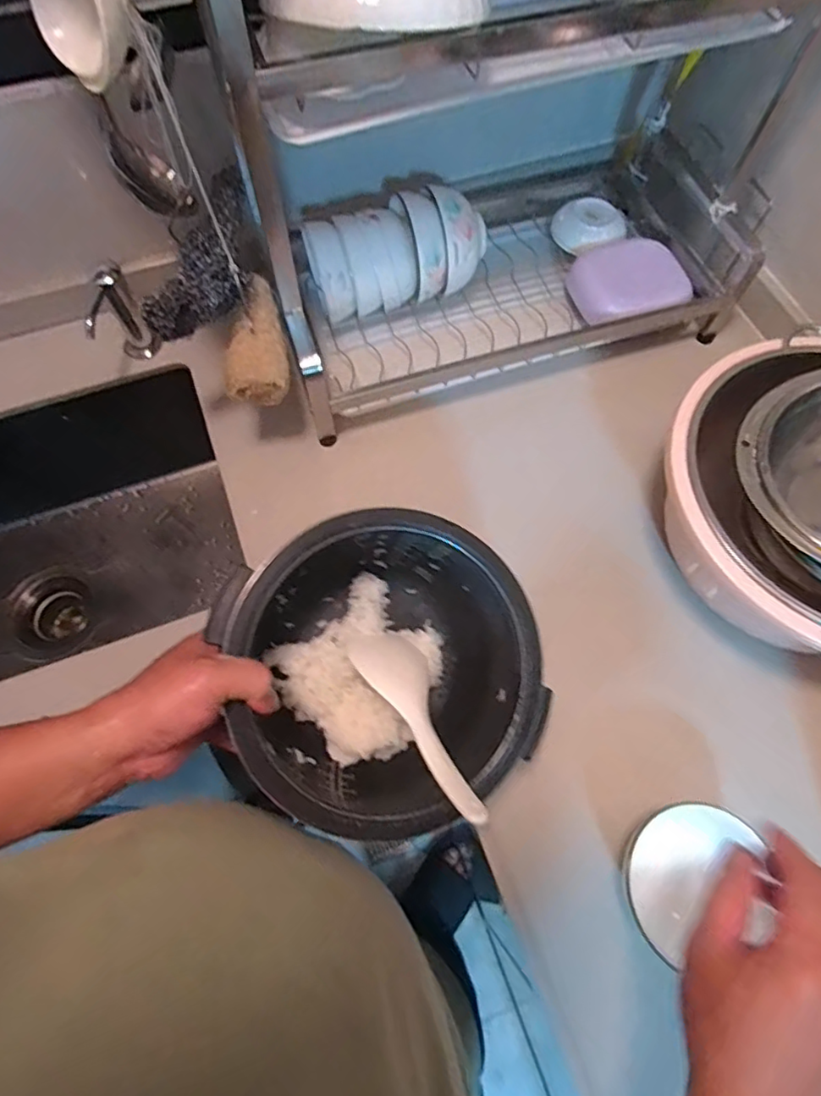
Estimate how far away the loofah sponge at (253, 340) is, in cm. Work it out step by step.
Opposite edges: (257, 274), (257, 406)
Physical size ≈ 13.4 cm
Apparent size = 406 - 274 = 132 px
Focal length ≈ 580 px
Distance = focal length * physical size / apparent size = 580 * 13.4 / 132 = 58.9 cm
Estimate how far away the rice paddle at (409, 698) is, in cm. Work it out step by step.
Opposite edges: (356, 638), (486, 821)
Physical size ≈ 18.0 cm
Apparent size = sqrt((486 - 356)^2 + (821 - 638)^2) = 224 px
Distance = focal length * physical size / apparent size = 580 * 18.0 / 224 = 46.6 cm
